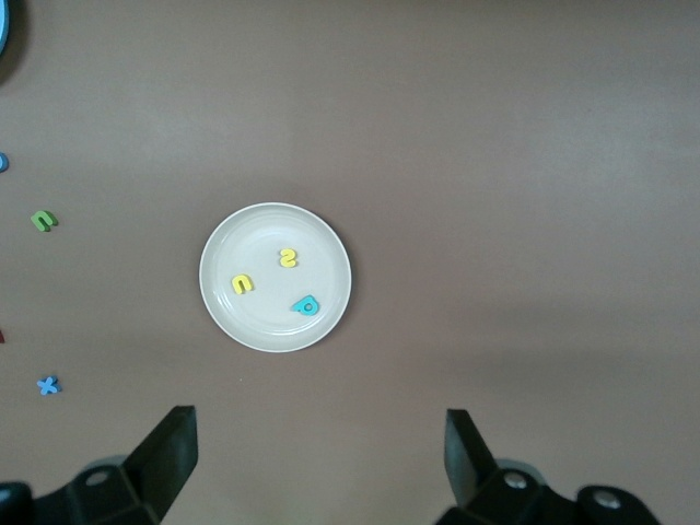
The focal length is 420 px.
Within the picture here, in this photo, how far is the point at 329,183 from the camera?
554mm

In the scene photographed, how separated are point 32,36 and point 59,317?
371 mm

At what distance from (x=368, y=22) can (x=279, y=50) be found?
116 mm

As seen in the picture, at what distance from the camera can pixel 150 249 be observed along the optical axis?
575 millimetres

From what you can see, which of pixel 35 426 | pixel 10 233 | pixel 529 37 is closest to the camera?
pixel 529 37

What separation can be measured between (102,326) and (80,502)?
57.7 centimetres

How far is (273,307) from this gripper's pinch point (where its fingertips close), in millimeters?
425

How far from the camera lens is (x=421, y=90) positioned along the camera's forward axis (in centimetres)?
53.3

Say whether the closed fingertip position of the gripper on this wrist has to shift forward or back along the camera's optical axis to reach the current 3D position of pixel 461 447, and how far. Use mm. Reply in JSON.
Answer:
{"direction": "back", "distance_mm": 39}

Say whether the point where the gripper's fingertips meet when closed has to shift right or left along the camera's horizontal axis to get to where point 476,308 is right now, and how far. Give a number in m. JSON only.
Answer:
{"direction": "right", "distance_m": 0.178}

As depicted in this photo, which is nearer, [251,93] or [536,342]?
[251,93]

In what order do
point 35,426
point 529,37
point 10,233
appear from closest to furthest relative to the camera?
point 529,37, point 10,233, point 35,426

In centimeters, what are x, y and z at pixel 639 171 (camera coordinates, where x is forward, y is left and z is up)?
(54.1, -36.9, 12.0)

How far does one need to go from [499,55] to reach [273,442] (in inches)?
23.87

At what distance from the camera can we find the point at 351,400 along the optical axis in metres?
0.600

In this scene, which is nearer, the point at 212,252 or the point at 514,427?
the point at 212,252

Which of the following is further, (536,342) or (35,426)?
(35,426)

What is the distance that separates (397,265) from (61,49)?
1.689 ft

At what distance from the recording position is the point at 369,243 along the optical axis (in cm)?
56.5

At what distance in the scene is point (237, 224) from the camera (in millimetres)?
552

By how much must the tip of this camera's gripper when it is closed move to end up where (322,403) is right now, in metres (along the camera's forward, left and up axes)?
(0.438, 0.033, -0.138)

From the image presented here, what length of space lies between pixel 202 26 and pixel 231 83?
7.7cm

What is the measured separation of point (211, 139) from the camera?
550 mm

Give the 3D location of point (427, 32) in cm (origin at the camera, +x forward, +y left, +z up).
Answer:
(52.3, -9.2, 28.9)

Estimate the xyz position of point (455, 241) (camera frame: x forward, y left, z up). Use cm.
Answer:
(56.1, -13.6, 3.1)

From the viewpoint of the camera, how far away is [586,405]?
1.937 feet

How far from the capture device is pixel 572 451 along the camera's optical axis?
601 millimetres
